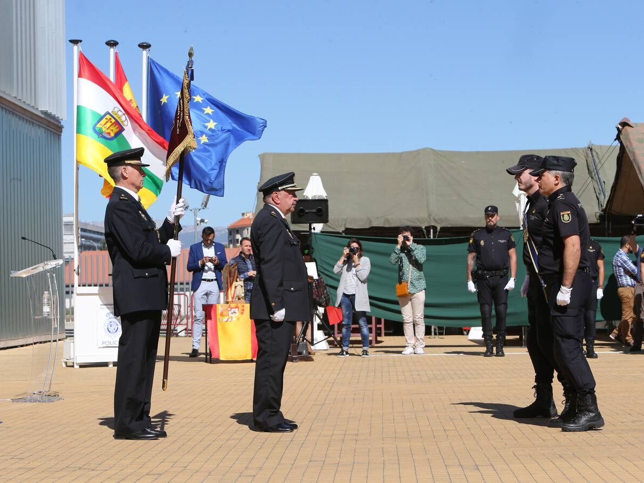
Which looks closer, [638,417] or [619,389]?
[638,417]

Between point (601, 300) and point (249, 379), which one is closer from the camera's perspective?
point (249, 379)

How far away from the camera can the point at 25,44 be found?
19.4 metres

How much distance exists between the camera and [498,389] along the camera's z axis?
375 inches

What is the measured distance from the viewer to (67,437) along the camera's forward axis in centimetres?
689

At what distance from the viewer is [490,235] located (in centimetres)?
1378

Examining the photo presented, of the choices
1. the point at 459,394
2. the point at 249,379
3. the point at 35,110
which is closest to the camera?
the point at 459,394

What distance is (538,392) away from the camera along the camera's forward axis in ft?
24.5

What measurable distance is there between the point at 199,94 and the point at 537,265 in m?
8.05

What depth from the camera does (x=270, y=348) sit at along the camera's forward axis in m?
7.03

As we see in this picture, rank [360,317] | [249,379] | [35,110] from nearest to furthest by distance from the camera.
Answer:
1. [249,379]
2. [360,317]
3. [35,110]

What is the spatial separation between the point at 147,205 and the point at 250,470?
29.3ft

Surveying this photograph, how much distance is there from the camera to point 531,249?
23.5 ft

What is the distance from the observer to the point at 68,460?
5.93 meters

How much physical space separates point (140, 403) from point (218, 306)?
6.34m

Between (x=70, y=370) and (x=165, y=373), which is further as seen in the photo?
(x=70, y=370)

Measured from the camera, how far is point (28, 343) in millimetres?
13952

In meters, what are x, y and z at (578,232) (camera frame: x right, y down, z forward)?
(1.97, -0.07, 6.84)

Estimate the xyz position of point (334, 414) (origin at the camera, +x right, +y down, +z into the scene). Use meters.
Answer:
(0.11, 1.54, 7.94)

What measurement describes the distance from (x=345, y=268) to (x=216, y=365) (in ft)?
9.15

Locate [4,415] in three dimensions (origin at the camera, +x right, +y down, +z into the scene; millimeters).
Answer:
(-2931, 1608, 8166)

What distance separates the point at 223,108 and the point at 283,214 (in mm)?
6753

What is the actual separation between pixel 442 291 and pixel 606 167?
23.4 feet
